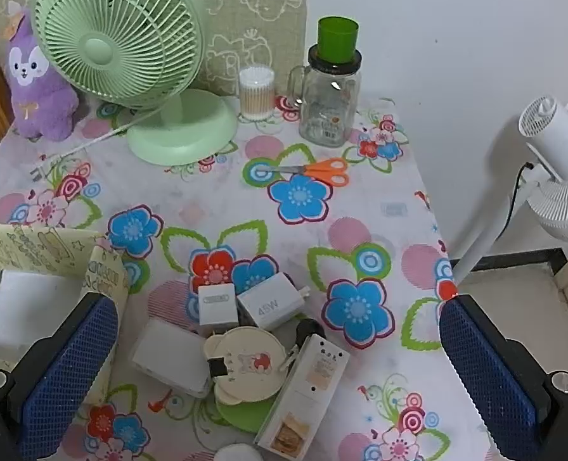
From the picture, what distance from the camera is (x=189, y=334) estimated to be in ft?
1.20

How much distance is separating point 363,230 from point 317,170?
0.379ft

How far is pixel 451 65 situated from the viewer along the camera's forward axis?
0.62m

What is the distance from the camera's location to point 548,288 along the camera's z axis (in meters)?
1.24

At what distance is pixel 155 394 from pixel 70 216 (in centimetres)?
27.3

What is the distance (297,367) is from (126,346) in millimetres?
181

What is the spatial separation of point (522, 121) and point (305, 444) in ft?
2.09

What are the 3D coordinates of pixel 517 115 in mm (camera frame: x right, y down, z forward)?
(509, -235, 710)

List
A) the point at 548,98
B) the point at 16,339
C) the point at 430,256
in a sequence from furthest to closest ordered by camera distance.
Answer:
the point at 548,98 > the point at 430,256 > the point at 16,339

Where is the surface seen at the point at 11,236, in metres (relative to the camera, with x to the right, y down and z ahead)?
(-0.293, 0.015, 0.348)

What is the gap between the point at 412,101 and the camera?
68.1 cm

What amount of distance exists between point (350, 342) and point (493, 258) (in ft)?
3.53

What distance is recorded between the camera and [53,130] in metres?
0.55

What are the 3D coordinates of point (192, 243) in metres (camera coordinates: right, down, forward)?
(-0.110, 0.017, 0.464)

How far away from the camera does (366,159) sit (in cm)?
55.8

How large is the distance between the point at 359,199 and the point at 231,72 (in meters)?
0.31

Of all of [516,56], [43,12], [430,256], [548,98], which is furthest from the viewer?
[516,56]

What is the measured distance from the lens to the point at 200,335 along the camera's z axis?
394 millimetres

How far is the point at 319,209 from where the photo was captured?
0.50 metres

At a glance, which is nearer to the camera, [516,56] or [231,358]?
[231,358]

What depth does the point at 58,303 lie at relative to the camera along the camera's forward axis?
392 mm

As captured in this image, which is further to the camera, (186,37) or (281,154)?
(281,154)

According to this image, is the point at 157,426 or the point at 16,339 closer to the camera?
the point at 157,426
